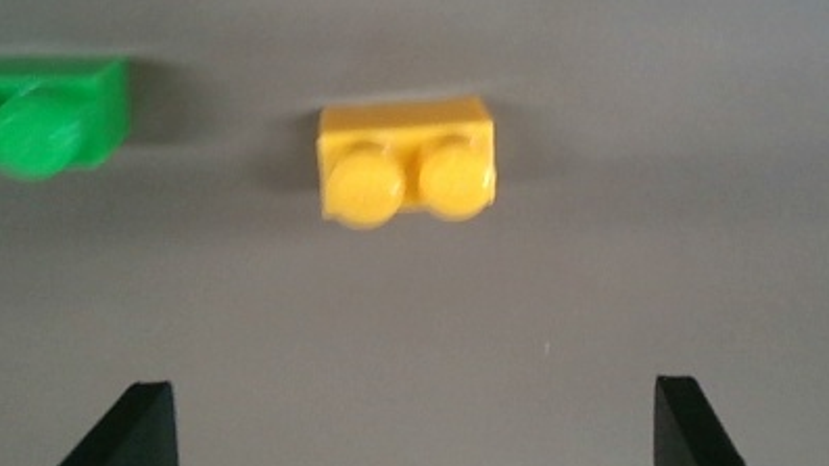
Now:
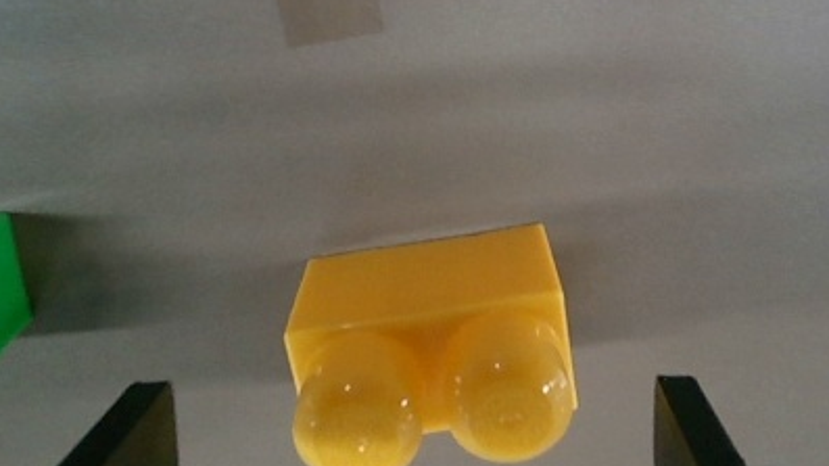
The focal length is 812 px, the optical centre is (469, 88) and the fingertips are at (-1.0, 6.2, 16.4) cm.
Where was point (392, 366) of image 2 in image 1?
[384, 160]
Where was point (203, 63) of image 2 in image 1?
out of view
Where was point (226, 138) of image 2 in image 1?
[279, 20]
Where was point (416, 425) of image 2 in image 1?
[397, 195]
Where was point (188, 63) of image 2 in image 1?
out of view
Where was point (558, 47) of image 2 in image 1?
out of view
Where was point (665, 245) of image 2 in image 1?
[559, 115]
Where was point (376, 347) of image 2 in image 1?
[372, 152]
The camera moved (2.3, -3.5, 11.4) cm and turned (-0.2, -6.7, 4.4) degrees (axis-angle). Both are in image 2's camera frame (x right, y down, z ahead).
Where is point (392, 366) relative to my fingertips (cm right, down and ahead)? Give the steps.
In image 1: (384, 160)
Lens distortion: small
With the camera's turn undone = (384, 160) rotated by (0.2, 6.7, -4.4) degrees = (485, 159)
Parallax in y = 159 - 366 = -207 px
Pixels from centre = 159 - 88 = 71 px
Depth = (focal length * move down - pixels from centre * move ahead) / parallax = (812 * (-3.5) - 71 * 11.4) / (-207) = (-2842 - 809.4) / (-207) = -3651.4 / (-207) = 17.6 cm
Right of the camera = (x - centre x) * depth / focal length = (392 - 469) * 17.6 / 812 = -1.7 cm
Down from the camera = (y - centre y) * depth / focal length = (366 - 88) * 17.6 / 812 = 6.0 cm
Offset = (right, down, depth) - fingertips = (-1.7, 6.0, 17.6) - (-1.0, 6.2, 16.4) = (-0.7, -0.2, 1.2) cm
If I closed now, would that point be between the fingertips? maybe
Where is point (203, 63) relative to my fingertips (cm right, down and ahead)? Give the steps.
In image 1: out of view, so can't triangulate
Depth ~ 20.0 cm
Right of the camera = (x - centre x) * depth / focal length = (203 - 469) * 20.0 / 812 = -6.6 cm
Down from the camera = (y - centre y) * depth / focal length = (63 - 88) * 20.0 / 812 = -0.6 cm
Offset = (right, down, depth) - fingertips = (-6.6, -0.6, 20.0) - (-1.0, 6.2, 16.4) = (-5.6, -6.8, 3.6) cm
If I closed now, would that point be between the fingertips? no
